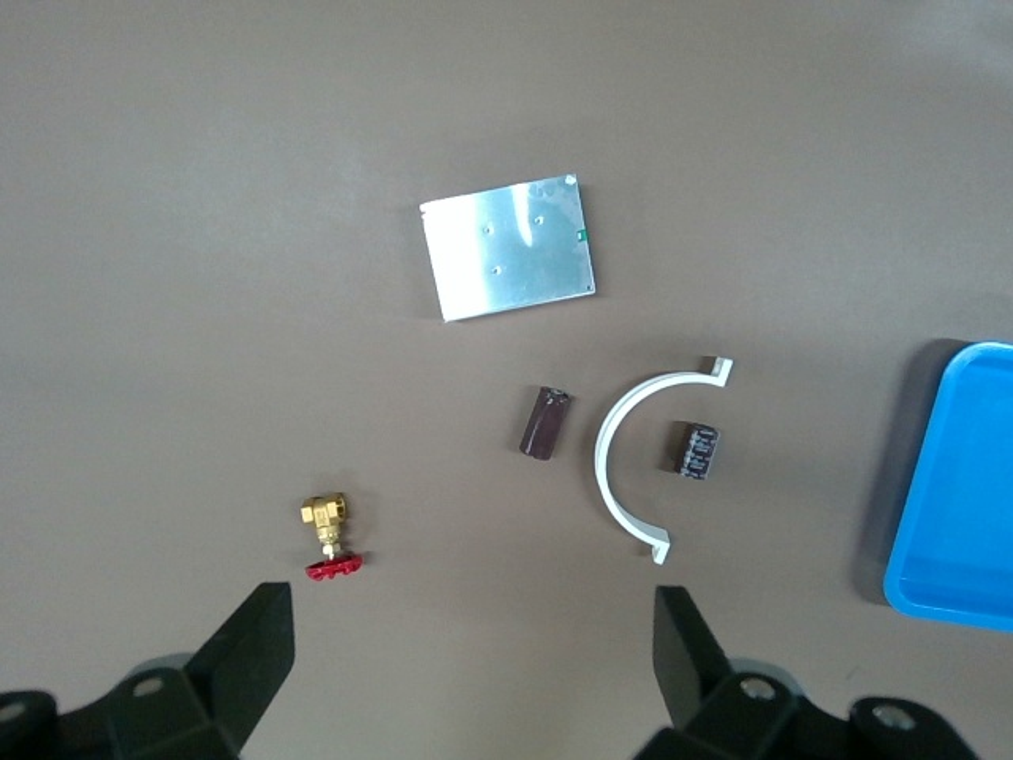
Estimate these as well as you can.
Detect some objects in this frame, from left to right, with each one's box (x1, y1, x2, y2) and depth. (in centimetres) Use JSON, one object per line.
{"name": "brass valve", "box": [301, 492, 347, 559], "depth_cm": 57.0}
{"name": "silver metal plate", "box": [419, 174, 595, 321], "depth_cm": 51.0}
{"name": "blue plastic tray", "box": [885, 344, 1013, 632], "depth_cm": 59.0}

